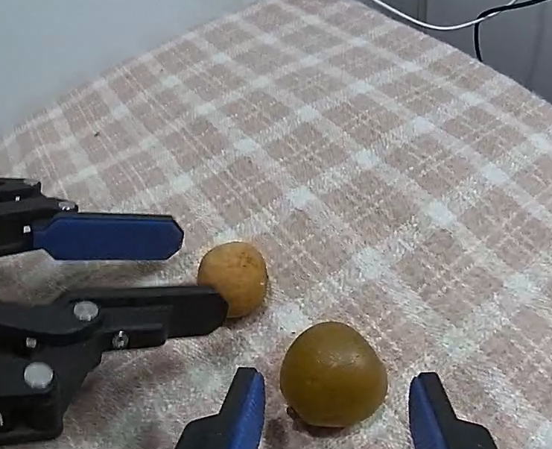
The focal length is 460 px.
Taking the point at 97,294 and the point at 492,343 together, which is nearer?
the point at 97,294

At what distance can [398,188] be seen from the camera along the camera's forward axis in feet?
0.661

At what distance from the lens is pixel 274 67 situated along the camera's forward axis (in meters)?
0.286

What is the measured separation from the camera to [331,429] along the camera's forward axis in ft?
0.460

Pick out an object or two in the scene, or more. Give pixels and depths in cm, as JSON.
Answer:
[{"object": "green-brown fruit", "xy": [334, 375], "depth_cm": 12.7}]

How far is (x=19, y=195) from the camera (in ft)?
0.551

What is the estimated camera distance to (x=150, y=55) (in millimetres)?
329

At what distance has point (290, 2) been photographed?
34.7 centimetres

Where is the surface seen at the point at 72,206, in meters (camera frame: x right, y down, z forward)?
(-0.079, -0.008, 0.167)

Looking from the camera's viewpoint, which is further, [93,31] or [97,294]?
[93,31]

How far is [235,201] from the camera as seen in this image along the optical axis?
8.44 inches

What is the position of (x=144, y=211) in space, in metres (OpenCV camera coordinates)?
(-0.064, -0.007, 0.218)

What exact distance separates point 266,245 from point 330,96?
0.349ft

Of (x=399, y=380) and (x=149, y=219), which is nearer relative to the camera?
(x=399, y=380)

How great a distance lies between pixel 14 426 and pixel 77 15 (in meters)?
0.304

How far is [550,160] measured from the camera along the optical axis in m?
0.198

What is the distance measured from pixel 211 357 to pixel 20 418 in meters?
0.087

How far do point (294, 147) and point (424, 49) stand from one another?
12.2cm
